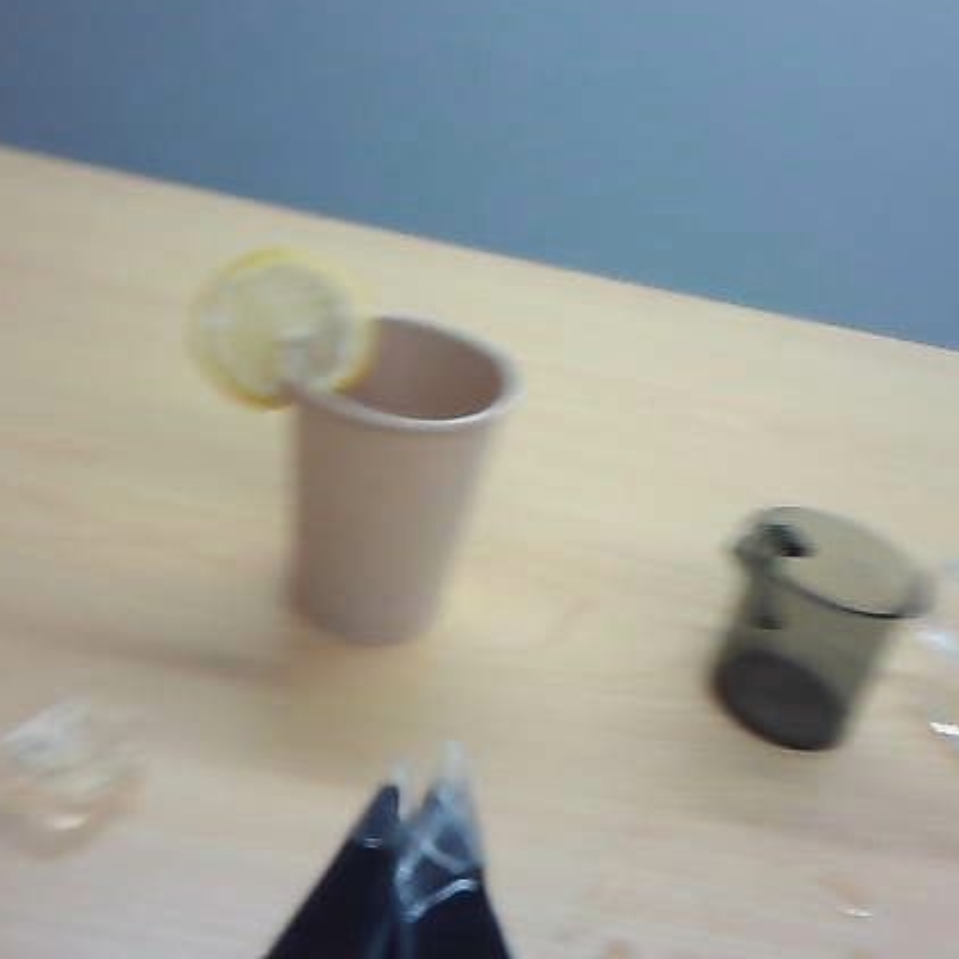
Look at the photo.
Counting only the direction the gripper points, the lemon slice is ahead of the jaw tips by 223 mm.
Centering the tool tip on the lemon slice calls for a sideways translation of 64 mm left.
